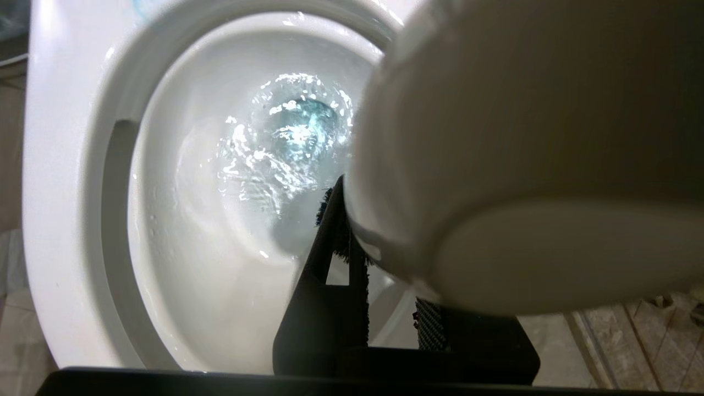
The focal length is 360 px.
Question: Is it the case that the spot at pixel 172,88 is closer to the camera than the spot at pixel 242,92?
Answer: yes

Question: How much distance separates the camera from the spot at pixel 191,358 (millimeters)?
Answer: 358 mm

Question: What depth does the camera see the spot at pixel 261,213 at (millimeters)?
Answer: 442 mm

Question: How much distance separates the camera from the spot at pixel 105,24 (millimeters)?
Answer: 259 mm

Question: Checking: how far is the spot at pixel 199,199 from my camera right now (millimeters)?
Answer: 404 mm

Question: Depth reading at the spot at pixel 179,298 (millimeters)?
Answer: 373 mm

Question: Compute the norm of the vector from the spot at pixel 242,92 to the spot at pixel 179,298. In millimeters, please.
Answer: 230 mm

